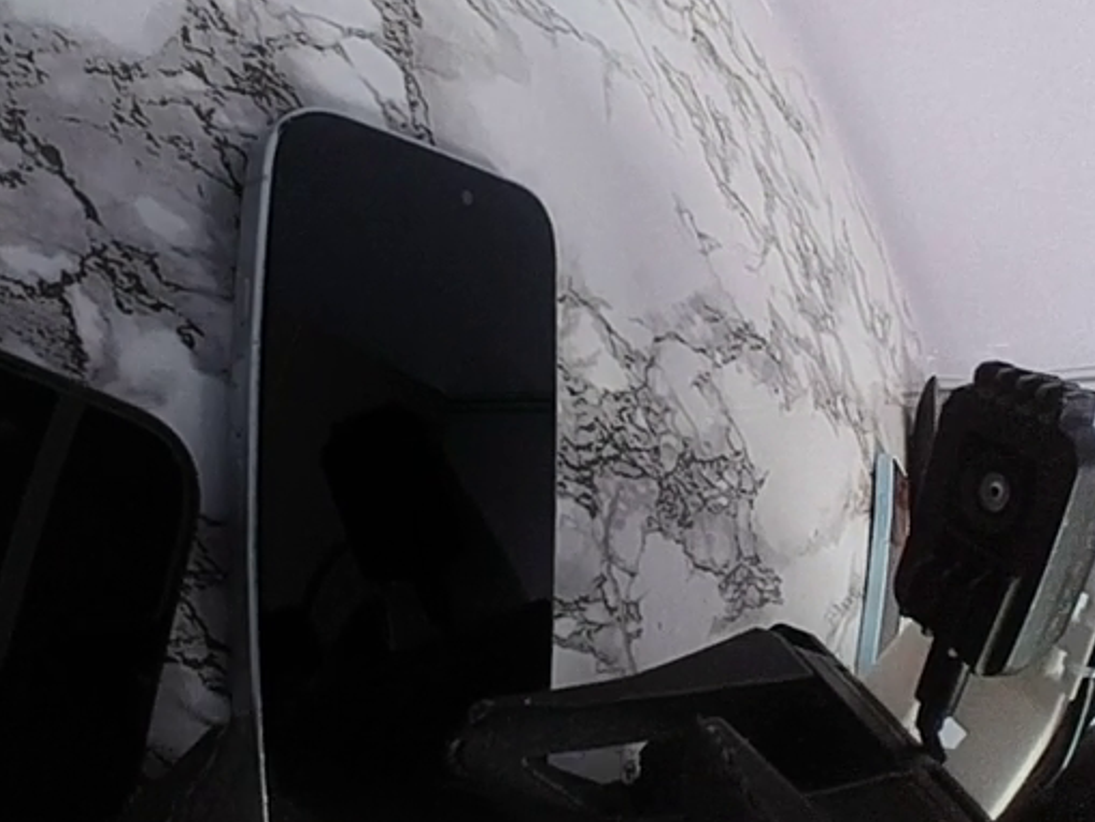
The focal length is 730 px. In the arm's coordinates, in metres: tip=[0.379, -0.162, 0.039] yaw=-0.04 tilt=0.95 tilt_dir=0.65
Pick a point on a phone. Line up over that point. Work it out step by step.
Phone: pixel (396, 276)
Going straight down, the gripper lands at: (362, 727)
Error right in the image: about 0.007 m
Error up in the image: about 0.074 m
Image right, in the arm's axes = (cos(yaw), sin(yaw)) = (cos(-0.04), sin(-0.04)) = (0.999, -0.040)
Image up, in the arm's axes = (-sin(yaw), cos(yaw)) = (0.040, 0.999)
Move = error right * image right + error up * image up = 0.007 * (0.999, -0.040) + 0.074 * (0.040, 0.999) = (0.010, 0.074) m
Goal = tip + move = (0.379, -0.162) + (0.010, 0.074) = (0.389, -0.088) m
Distance to move = sqrt(0.010^2 + 0.074^2) = 0.075 m
Lined up to begin with (within 0.02 m)? 0.075 >= 0.02, so no
